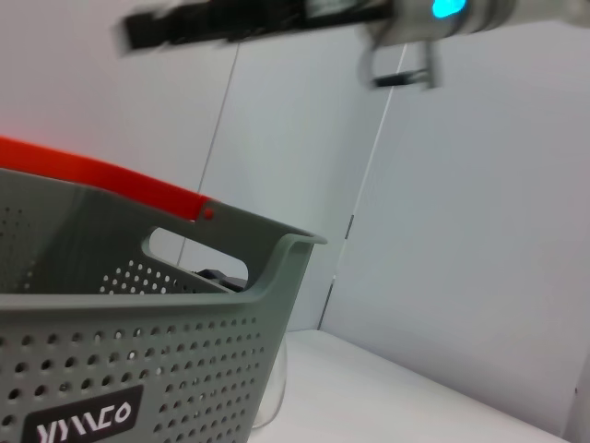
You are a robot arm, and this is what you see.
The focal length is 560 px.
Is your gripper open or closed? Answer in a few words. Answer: Can't tell from this view.
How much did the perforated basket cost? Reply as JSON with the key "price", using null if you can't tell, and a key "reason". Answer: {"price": null, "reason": "The photo can't show what it cost."}
Give me the depth of the bin at pixel (138, 369). (in inches) No need to be exact. Answer: 10 in or so.
Give the 3D distance separating the surface at (117, 170) and the bin at pixel (138, 369). (in inches) No need to be exact. Answer: approx 11 in
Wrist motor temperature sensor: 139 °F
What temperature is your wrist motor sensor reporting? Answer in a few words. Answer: 139 °F
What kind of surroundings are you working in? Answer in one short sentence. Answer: I'm at a white surface with plain, pale panels behind it.
In this picture, how far from the camera is the surface at (571, 307) in inches? No need to be exact. Answer: Somewhere near 32 in.
